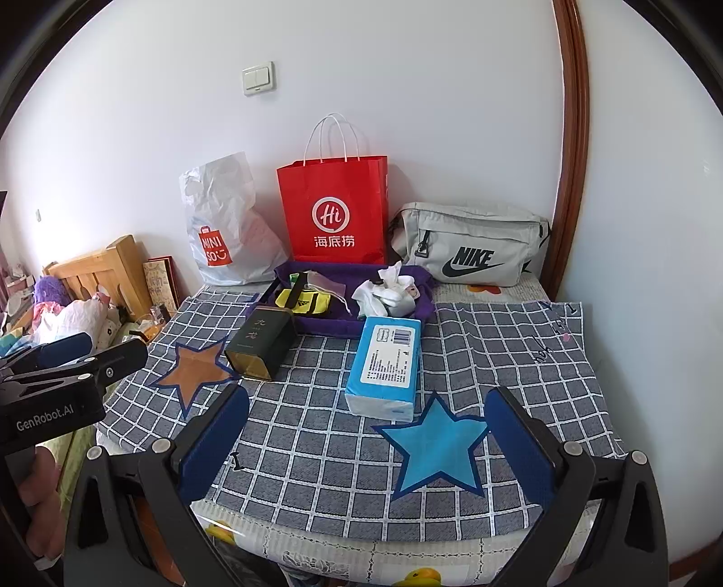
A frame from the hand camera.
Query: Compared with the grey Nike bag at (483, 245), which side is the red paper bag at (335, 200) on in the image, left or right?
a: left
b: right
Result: a
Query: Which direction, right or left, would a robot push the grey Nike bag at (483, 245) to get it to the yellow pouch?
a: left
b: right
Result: a
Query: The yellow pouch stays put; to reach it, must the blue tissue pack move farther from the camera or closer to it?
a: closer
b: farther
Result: b
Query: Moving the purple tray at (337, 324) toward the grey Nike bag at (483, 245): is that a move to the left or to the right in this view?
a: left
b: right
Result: b
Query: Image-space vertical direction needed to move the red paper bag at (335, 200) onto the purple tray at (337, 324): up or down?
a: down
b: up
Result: a
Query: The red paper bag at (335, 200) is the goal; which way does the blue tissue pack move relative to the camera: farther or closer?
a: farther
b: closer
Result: a
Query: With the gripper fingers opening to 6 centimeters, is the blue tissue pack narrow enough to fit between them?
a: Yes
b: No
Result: b
